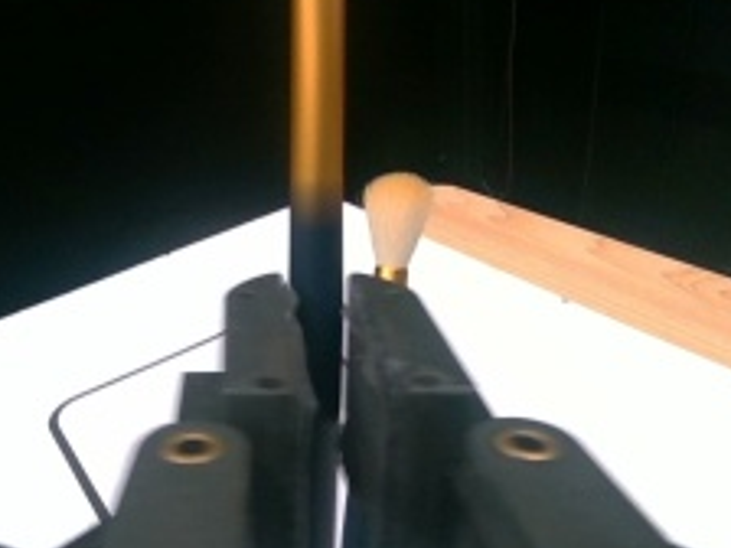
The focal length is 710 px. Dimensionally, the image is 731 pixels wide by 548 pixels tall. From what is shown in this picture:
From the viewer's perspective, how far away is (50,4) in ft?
2.97

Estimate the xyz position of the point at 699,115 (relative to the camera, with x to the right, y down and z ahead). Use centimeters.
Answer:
(58.9, -28.3, 138.3)

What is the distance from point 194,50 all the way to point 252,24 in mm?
111

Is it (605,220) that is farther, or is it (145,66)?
(605,220)

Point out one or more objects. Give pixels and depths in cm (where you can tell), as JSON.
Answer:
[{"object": "long black-and-gold-handled brush", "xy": [314, 145]}, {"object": "shorter pale-bristled brush", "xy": [399, 223], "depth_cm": 14.7}]

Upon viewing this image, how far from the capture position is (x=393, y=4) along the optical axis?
4.229 feet

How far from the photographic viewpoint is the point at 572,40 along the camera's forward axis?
1317mm

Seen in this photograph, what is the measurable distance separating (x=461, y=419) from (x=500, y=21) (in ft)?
4.44

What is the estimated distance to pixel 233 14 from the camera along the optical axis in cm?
108.5

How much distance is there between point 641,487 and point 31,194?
0.92 meters

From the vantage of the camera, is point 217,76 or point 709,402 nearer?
point 709,402

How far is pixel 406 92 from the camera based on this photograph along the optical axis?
53.98 inches

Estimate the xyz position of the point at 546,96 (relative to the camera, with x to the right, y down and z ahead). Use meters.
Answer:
(0.325, -0.327, 1.381)

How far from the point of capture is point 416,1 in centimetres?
132.1

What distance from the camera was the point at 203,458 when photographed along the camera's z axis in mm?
64

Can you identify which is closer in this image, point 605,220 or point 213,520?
point 213,520

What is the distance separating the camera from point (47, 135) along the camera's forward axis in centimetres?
94.9

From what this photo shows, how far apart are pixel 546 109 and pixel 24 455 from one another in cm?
126.6
